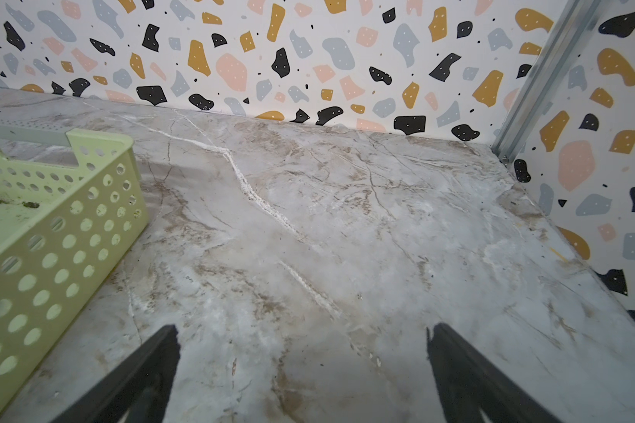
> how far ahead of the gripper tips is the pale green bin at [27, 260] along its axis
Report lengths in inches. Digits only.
2.1
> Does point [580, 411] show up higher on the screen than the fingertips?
no
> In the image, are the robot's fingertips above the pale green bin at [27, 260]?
no
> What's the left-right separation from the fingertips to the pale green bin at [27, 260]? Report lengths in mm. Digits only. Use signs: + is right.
-153
